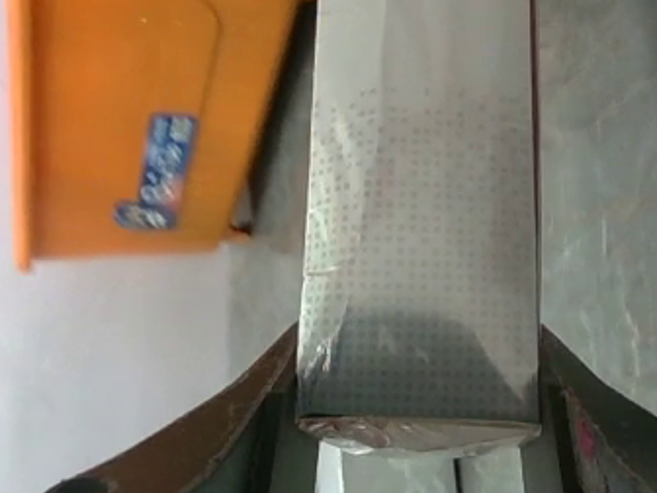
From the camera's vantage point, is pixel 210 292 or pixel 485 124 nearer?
pixel 485 124

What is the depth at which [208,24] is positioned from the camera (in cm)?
43.7

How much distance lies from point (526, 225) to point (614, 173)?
0.332 ft

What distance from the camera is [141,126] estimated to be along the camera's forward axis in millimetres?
491

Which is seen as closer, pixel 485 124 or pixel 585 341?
pixel 485 124

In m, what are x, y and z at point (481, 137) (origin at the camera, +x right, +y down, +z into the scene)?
(0.025, -0.018, 0.122)

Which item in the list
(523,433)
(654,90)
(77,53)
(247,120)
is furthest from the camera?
(247,120)

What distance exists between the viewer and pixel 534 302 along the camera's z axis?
0.373 feet

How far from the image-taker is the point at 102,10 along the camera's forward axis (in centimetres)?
41.4

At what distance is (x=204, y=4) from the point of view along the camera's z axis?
42.7 cm

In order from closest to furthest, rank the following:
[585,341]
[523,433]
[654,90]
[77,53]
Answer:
1. [523,433]
2. [654,90]
3. [585,341]
4. [77,53]

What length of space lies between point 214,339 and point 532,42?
666mm

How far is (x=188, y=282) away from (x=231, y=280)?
0.093 metres

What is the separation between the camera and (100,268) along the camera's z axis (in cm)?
75.5

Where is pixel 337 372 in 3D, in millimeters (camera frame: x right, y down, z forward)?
(2, 19, 115)

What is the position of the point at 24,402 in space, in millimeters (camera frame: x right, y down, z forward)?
(-271, 140, 731)

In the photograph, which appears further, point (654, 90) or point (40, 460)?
point (40, 460)

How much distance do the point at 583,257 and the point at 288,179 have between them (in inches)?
13.16

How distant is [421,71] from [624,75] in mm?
101

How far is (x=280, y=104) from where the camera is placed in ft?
1.807

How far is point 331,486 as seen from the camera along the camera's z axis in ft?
0.934

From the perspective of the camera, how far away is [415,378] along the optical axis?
112 mm

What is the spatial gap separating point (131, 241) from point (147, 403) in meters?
0.235
